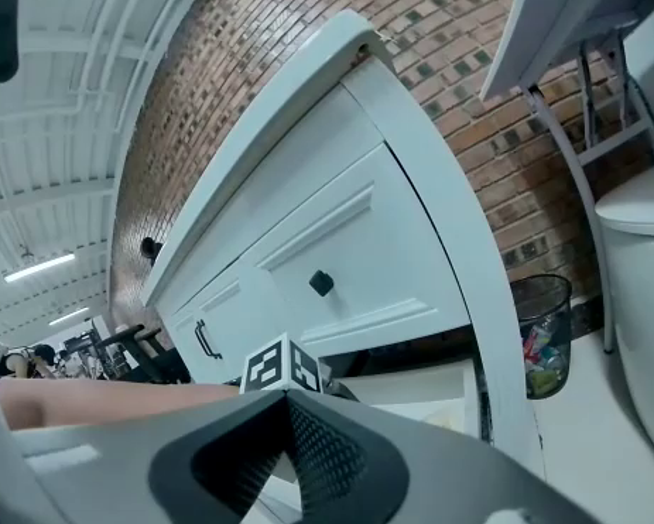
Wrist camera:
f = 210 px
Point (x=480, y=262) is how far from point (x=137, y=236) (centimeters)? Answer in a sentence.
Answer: The distance of point (x=137, y=236) from point (x=480, y=262) is about 261.9 centimeters.
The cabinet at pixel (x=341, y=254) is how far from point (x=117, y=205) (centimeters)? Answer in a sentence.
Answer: The distance of point (x=117, y=205) from the cabinet at pixel (x=341, y=254) is about 315.3 centimeters.
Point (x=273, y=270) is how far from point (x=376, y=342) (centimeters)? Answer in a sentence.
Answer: The distance of point (x=376, y=342) from point (x=273, y=270) is about 19.1 centimeters.
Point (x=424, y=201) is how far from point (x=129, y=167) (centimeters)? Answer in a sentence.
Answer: The distance of point (x=129, y=167) from point (x=424, y=201) is about 256.5 centimeters.
